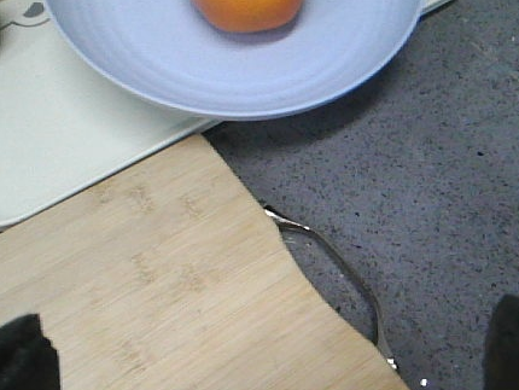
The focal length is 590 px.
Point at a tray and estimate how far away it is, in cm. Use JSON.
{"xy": [13, 139], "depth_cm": 36.2}
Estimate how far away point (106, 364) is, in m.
0.276
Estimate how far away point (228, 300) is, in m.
0.292
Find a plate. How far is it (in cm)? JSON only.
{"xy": [134, 24], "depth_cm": 39.1}
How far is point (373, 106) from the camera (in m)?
0.374
